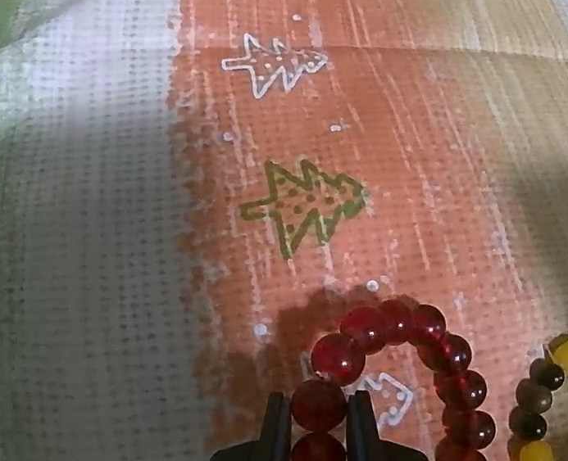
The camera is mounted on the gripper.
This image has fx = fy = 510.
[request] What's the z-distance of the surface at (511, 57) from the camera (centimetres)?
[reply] 21.7
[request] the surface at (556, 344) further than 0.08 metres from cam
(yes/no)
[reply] yes
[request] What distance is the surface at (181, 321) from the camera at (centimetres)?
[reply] 15.1
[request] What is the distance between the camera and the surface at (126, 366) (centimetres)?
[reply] 14.3
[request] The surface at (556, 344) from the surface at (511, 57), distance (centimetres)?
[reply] 14.0
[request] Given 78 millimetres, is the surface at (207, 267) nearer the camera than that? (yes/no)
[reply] no
